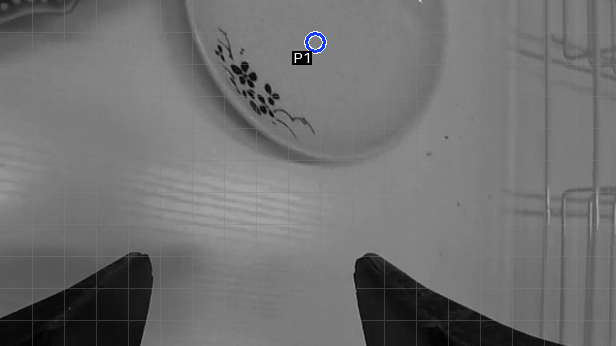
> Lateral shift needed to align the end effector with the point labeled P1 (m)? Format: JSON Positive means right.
{"right_m": 0.029}
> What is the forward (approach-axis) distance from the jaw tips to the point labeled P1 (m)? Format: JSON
{"result_m": 0.134}
